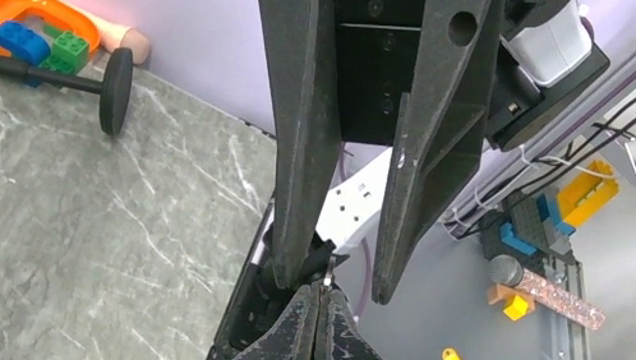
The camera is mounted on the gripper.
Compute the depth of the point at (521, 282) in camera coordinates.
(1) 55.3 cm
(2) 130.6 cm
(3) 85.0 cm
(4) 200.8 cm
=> (3) 85.0 cm
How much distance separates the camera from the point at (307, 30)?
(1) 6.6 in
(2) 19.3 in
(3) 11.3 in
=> (1) 6.6 in
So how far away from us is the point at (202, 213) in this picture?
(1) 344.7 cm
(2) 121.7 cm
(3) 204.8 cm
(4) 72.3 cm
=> (4) 72.3 cm
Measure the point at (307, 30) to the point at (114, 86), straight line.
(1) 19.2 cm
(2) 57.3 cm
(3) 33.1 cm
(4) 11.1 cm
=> (2) 57.3 cm
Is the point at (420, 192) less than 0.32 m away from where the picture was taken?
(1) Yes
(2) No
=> (1) Yes
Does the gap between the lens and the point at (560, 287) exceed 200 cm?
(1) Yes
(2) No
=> (2) No
